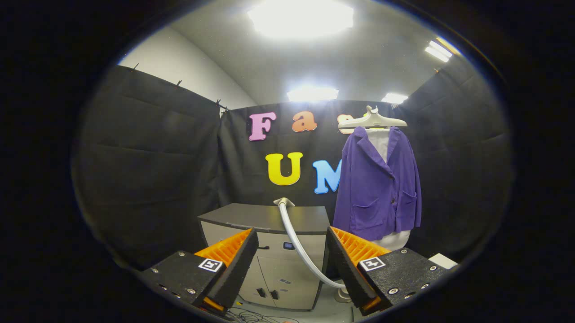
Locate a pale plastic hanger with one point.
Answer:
(372, 119)

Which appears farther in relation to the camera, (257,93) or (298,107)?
(257,93)

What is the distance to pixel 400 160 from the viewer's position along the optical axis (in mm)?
539

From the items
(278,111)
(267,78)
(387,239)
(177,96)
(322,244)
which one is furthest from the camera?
(267,78)

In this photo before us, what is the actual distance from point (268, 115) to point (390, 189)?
1.202m

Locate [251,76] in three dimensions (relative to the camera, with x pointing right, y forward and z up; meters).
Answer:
(-0.741, 2.154, 1.913)

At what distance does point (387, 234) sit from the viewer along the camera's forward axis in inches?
19.25

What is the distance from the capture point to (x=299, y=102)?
1.334 meters

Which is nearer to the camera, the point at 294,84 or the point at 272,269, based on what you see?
the point at 272,269

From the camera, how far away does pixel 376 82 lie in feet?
7.486

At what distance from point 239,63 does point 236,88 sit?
1.881 ft

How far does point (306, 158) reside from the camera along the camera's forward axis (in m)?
1.222

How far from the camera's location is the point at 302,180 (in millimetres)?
1185

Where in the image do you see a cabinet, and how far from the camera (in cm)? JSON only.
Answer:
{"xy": [269, 255], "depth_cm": 42.2}

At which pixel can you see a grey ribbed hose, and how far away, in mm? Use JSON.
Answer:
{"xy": [299, 245], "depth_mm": 378}

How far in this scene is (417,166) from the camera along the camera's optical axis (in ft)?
2.779

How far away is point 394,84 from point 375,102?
2091 mm

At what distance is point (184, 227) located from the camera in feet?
2.513

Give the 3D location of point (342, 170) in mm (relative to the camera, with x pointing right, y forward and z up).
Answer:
(233, 646, -16)

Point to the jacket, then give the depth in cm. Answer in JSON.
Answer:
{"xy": [376, 186], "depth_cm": 56.1}

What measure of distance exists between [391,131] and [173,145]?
1.314m
